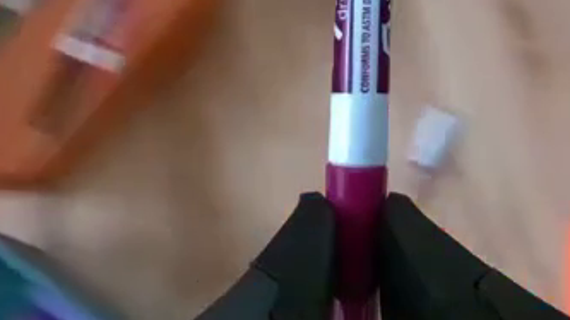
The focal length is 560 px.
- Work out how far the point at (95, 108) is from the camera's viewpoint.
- 30 cm.
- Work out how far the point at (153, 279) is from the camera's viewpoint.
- 30 cm.
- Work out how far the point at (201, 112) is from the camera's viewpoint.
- 32 cm.
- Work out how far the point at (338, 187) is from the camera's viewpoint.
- 10 cm.
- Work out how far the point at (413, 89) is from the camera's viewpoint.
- 30 cm.
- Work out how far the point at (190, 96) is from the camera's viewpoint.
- 33 cm.
